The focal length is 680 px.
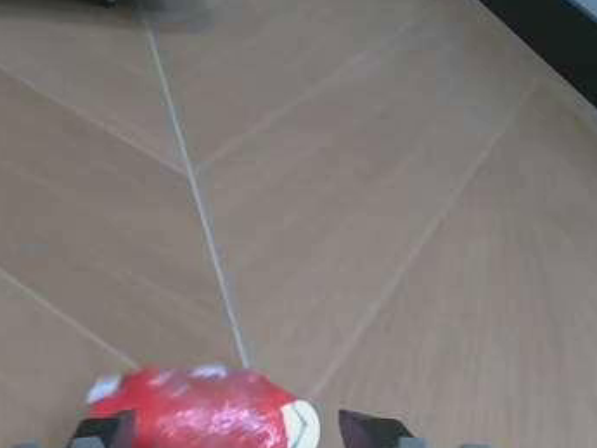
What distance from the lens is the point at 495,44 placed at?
77.8 cm

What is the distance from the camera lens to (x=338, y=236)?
424 millimetres

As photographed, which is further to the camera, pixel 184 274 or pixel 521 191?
pixel 521 191

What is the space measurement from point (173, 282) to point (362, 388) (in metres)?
0.110

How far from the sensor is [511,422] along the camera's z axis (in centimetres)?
34.6

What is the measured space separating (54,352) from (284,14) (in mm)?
477

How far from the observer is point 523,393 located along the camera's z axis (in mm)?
366

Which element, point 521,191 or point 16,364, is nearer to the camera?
point 16,364

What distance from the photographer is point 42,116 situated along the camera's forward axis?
42.8 centimetres

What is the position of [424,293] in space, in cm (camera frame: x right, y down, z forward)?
(7.2, 4.1, 40.6)

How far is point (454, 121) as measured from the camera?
1.961 ft

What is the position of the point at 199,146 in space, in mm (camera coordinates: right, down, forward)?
(-67, -52, 456)

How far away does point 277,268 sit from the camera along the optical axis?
1.256ft

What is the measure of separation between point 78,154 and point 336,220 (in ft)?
0.546

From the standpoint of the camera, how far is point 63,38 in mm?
513

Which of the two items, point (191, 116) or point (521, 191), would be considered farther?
point (521, 191)

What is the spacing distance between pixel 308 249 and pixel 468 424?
0.431 feet

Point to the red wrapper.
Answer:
(211, 424)
